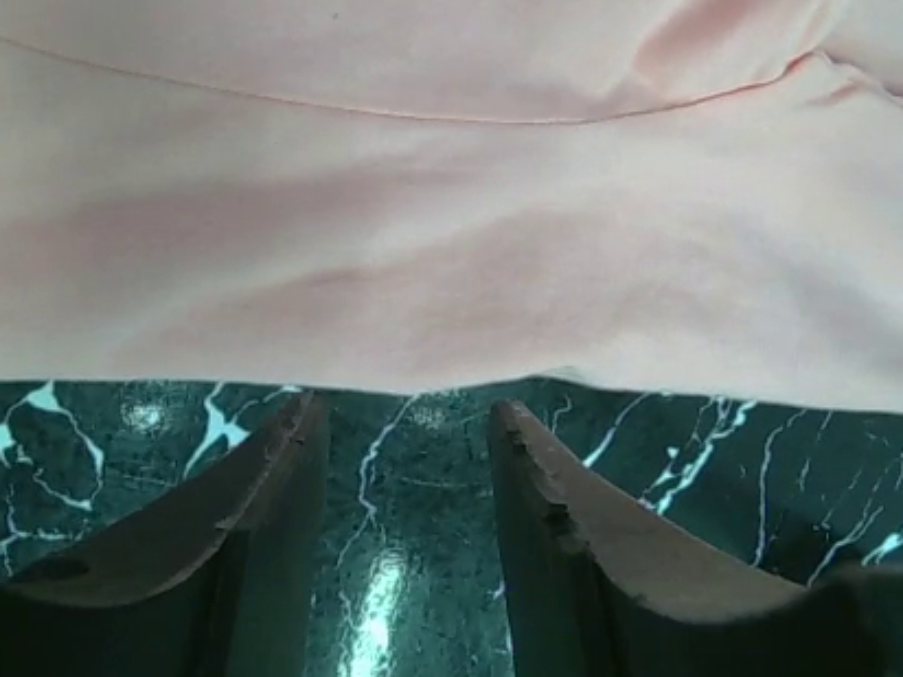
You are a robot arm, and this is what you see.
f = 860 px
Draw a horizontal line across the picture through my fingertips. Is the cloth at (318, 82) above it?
yes
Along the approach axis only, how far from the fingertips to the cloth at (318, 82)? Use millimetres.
66
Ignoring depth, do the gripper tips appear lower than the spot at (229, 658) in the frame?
no
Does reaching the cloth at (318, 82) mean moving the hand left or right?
left
